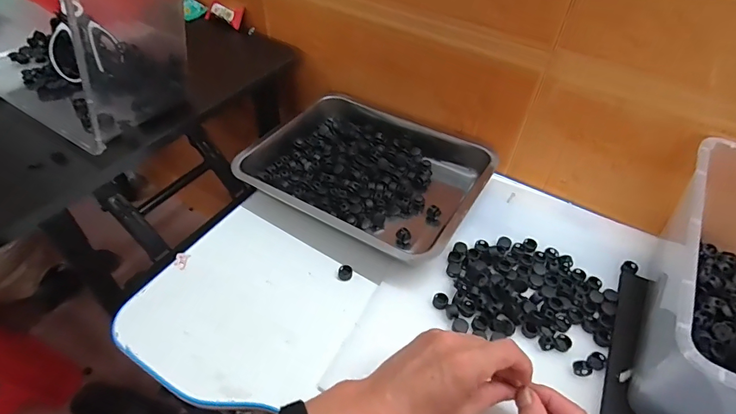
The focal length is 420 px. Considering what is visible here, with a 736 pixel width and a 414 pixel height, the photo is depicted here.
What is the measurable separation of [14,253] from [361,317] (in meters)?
0.78

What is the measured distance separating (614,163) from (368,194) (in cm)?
32.5

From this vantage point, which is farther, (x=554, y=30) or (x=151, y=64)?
(x=151, y=64)

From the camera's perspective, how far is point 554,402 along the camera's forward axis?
1.163 feet

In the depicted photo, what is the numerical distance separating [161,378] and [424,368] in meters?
0.27

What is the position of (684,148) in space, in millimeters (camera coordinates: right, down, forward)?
(379, -70, 508)

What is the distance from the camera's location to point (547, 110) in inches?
21.84

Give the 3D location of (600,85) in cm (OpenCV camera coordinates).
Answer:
(28.1, -14.7, 51.1)

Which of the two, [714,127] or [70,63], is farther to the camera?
[70,63]

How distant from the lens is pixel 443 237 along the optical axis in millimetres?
491

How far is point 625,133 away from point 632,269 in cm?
17.0

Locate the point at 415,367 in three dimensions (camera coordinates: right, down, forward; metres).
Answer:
(0.037, 0.127, 0.335)

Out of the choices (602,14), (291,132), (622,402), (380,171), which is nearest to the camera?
(622,402)

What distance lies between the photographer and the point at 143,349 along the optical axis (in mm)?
446

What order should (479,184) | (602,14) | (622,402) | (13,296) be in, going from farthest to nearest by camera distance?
(13,296)
(479,184)
(602,14)
(622,402)

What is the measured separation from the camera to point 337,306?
48.7cm

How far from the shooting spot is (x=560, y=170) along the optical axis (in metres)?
0.59

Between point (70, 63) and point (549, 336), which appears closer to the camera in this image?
point (549, 336)

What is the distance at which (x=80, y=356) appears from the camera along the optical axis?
1063mm

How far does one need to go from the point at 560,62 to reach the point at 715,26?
0.14 meters

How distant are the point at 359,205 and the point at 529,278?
0.761 ft

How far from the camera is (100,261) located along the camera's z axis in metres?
1.08

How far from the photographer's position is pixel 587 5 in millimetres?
456
